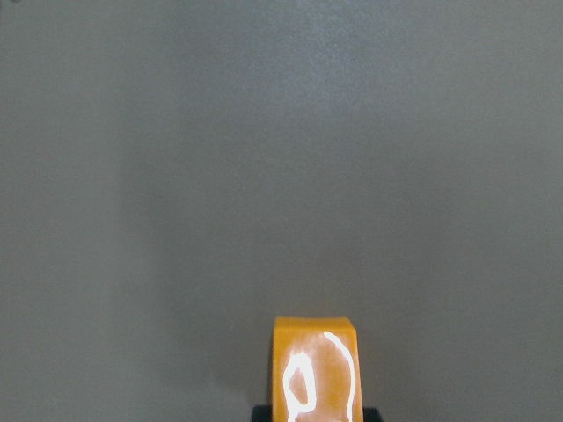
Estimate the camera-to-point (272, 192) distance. 7.1 inches
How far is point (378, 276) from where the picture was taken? 7.1 inches
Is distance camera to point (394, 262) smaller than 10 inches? Yes
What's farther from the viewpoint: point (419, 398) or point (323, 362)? Point (419, 398)
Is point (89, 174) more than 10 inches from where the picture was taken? No
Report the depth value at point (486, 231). 7.1 inches
